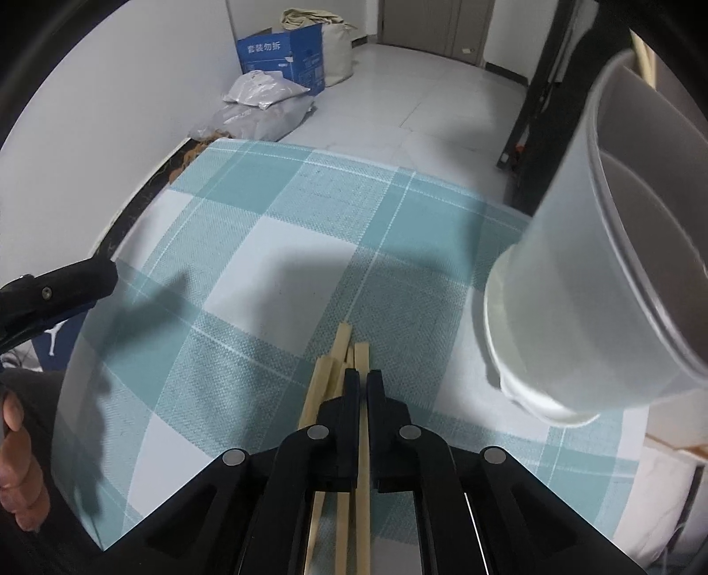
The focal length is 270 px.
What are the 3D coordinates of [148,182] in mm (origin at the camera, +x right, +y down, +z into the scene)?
(-773, -449, 685)

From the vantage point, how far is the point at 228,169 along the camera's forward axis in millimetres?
192

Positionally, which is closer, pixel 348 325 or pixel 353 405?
pixel 353 405

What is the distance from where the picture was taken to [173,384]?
0.13m

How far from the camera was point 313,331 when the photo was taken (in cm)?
14.4

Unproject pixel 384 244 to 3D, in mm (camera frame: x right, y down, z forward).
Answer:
(14, -38, 165)

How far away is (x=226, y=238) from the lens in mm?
166

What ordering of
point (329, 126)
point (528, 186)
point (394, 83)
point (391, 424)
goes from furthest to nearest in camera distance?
point (394, 83) > point (329, 126) > point (528, 186) > point (391, 424)

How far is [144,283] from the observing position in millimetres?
151

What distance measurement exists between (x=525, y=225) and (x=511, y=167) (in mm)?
792

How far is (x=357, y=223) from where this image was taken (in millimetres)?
171

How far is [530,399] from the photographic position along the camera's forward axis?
11.1cm

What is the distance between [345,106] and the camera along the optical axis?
3.001ft

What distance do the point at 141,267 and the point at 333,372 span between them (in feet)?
0.55

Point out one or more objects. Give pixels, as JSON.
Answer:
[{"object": "white holder", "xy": [589, 288]}]

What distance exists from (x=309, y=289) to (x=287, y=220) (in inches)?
2.13

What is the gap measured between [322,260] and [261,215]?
6.0 cm

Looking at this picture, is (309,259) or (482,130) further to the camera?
(482,130)
